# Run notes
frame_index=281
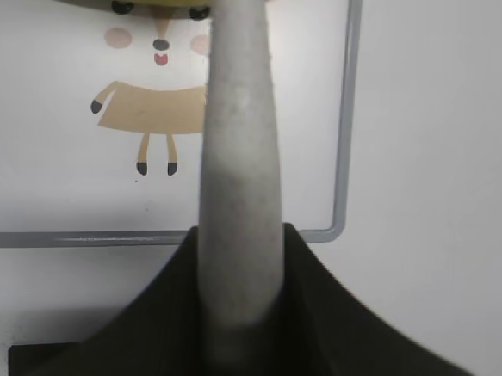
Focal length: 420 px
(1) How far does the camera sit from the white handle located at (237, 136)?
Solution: Close to 88 millimetres.
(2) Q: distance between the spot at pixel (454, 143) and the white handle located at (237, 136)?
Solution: Around 211 millimetres.
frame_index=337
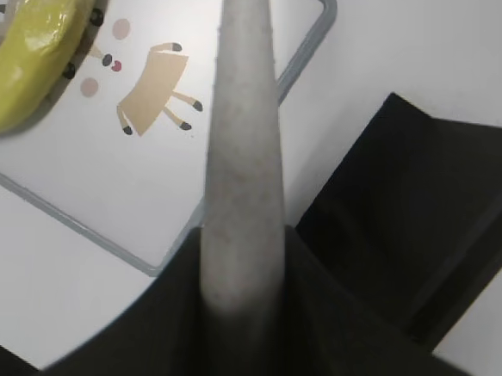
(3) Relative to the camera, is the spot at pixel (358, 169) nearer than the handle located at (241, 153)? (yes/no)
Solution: no
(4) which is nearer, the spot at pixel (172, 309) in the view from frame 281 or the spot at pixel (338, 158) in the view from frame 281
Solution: The spot at pixel (172, 309) in the view from frame 281 is the nearer one.
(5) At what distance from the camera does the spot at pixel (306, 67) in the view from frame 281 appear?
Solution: About 234 millimetres.
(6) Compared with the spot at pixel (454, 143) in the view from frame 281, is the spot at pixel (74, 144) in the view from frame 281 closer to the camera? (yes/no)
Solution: yes
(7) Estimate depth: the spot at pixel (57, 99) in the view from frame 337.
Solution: The camera is 279 millimetres from the spot at pixel (57, 99) in the view from frame 337.
